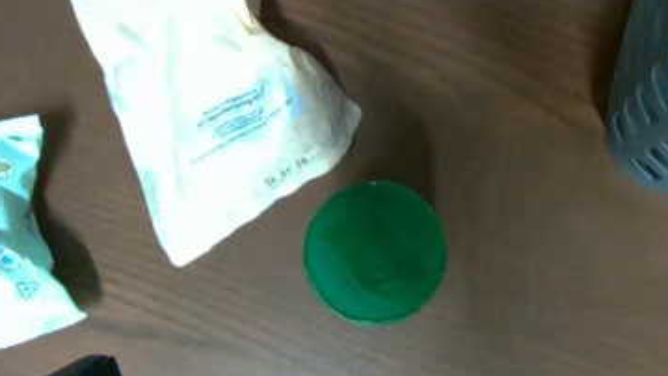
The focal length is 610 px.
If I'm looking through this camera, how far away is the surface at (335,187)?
0.37 meters
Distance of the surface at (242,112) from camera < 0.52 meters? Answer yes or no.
yes
